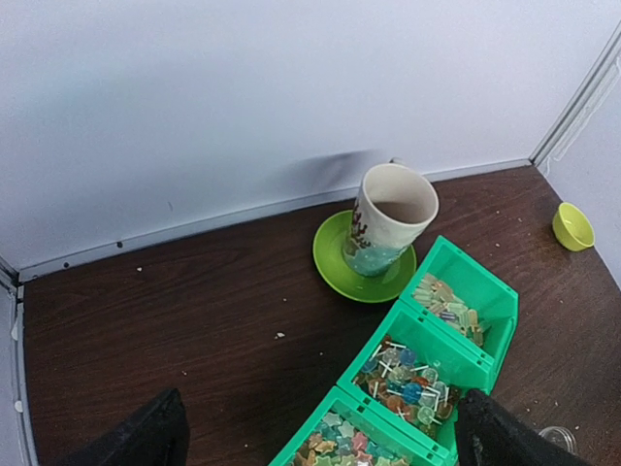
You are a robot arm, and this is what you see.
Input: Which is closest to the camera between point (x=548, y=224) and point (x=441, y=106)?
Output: Point (x=441, y=106) is closest.
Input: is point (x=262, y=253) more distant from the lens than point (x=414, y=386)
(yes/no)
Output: Yes
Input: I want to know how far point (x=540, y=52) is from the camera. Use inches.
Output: That's 16 inches.
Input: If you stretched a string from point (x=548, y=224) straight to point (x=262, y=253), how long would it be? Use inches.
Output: About 24 inches apart.
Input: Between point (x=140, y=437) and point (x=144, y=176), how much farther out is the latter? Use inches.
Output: It's 11 inches farther away.
